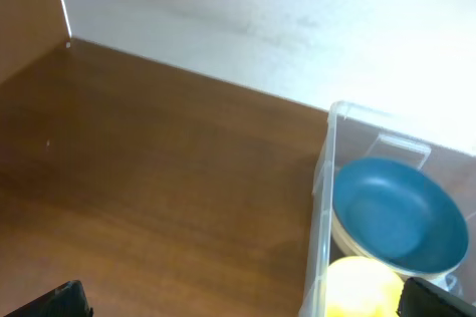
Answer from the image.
Left/right offset of the yellow bowl at [364, 290] with respect to the end effector?
(A) left: 14.8 cm
(B) right: 14.8 cm
=> B
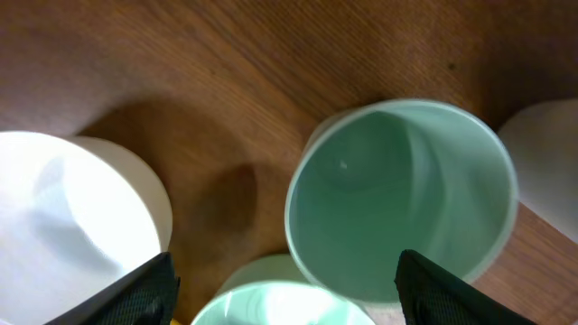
Left/right offset of the mint cup at [404, 185] with respect to the end effector?
(A) left: 6.4 cm
(B) right: 6.4 cm
=> B
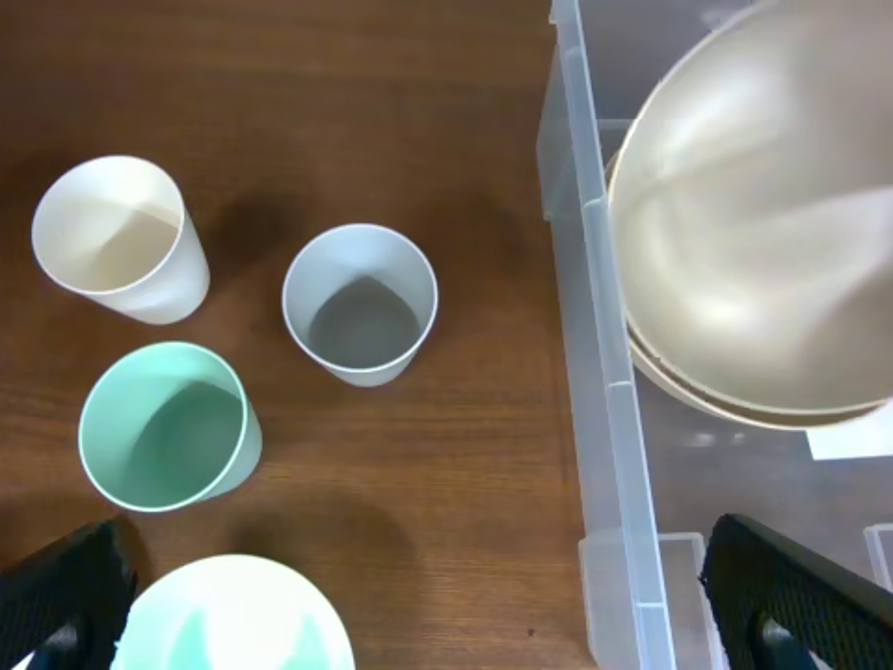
Left/right offset of the mint green plastic cup at [168, 421] with respect to the end effector?
(A) right: 14.7 cm
(B) left: 14.7 cm
=> B
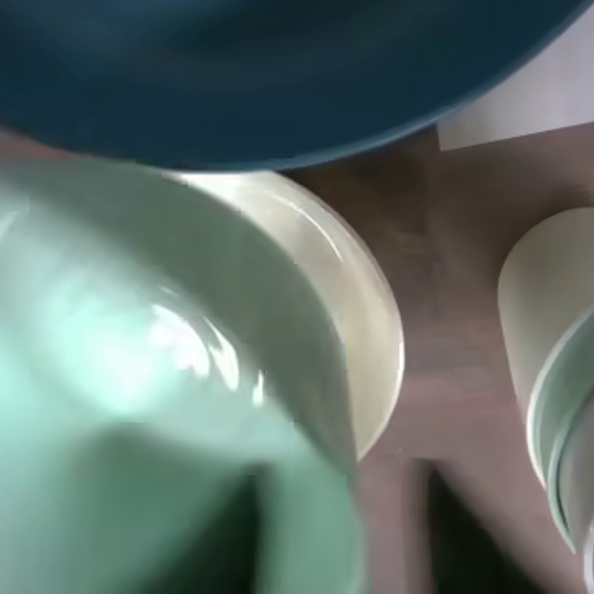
Left/right offset of the blue bowl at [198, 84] with respect to the end effector?
(A) right: 3.9 cm
(B) left: 3.9 cm
=> B
